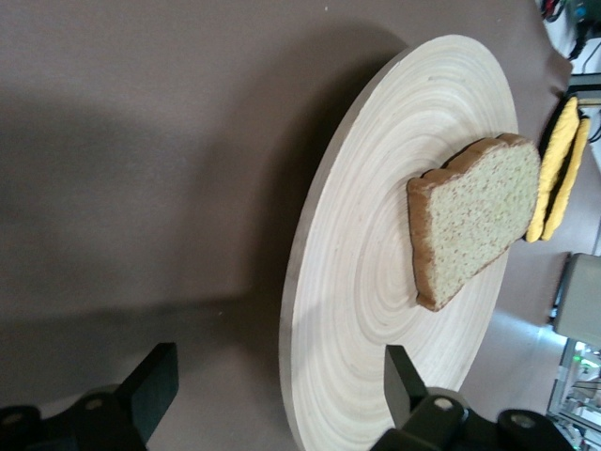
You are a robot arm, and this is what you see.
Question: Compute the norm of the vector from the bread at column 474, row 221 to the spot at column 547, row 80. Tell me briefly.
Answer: About 359 mm, straight-line.

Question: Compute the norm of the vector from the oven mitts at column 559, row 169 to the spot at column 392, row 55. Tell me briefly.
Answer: About 532 mm, straight-line.

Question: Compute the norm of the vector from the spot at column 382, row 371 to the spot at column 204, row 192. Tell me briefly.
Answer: About 204 mm, straight-line.

